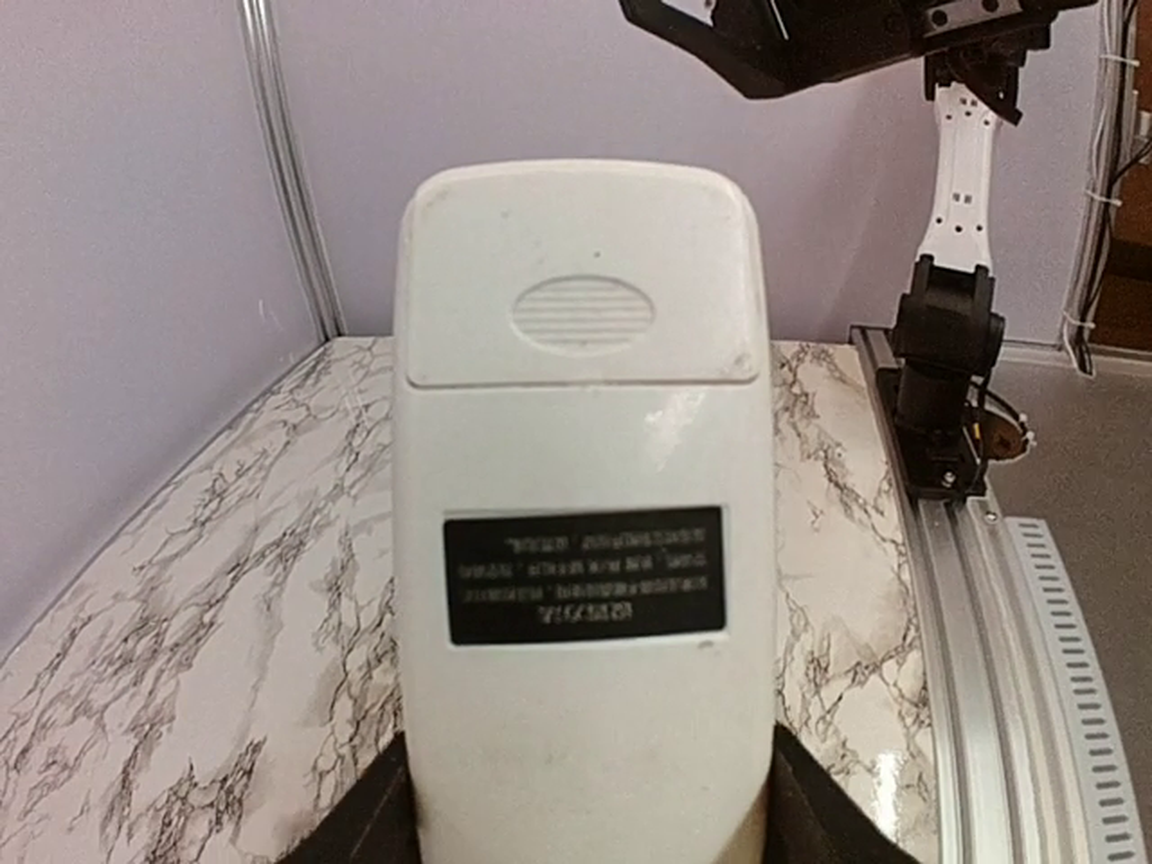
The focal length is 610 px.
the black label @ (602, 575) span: 37 millimeters
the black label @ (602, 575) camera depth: 78 millimeters
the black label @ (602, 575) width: 16 millimeters
